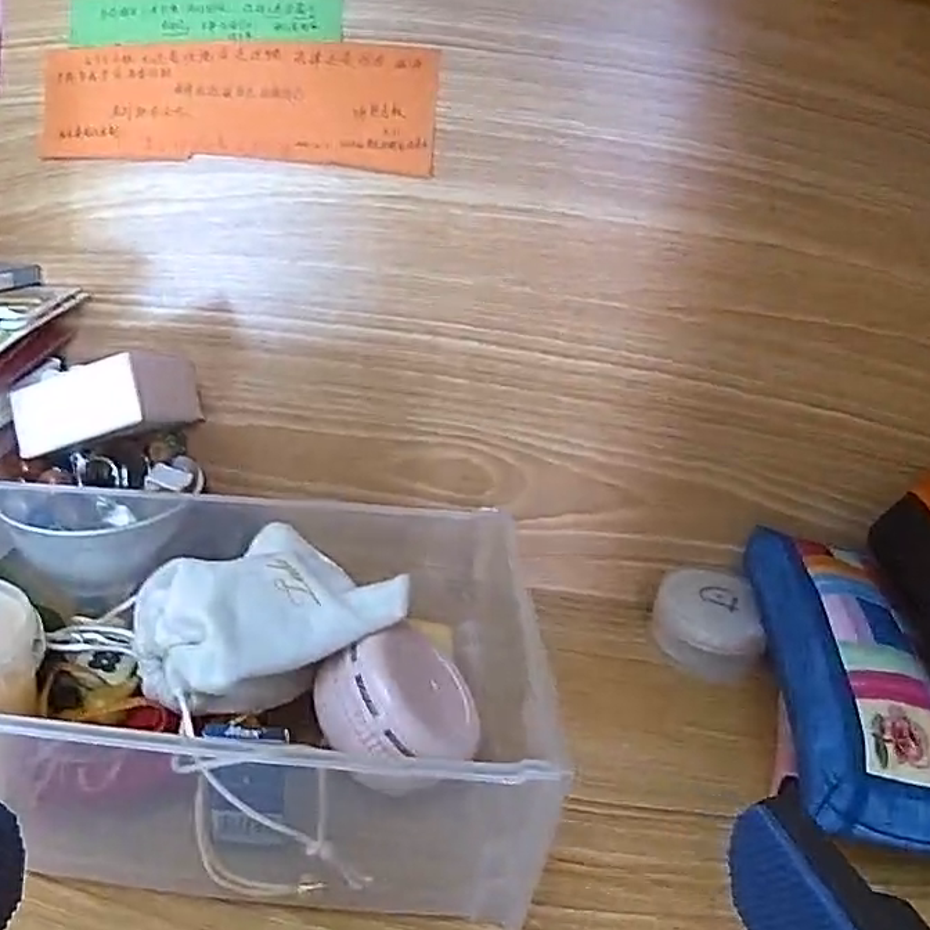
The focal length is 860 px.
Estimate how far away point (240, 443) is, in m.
0.452
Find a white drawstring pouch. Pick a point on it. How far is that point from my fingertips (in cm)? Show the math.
Where the fingertips would meet: at (378, 805), depth ≈ 12.9 cm
White drawstring pouch: at (234, 638), depth ≈ 28.0 cm
Ahead = object depth - fingertip depth = 28.0 - 12.9 = 15.1 cm
Right of the fingertips ≈ -4.6 cm
Down from the fingertips ≈ -1.4 cm
Distance = sqrt(ahead^2 + right^2 + down^2) = sqrt(15.1^2 + (-4.6)^2 + (-1.4)^2) = 15.8 cm
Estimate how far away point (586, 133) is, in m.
0.347
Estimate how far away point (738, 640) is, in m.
0.387
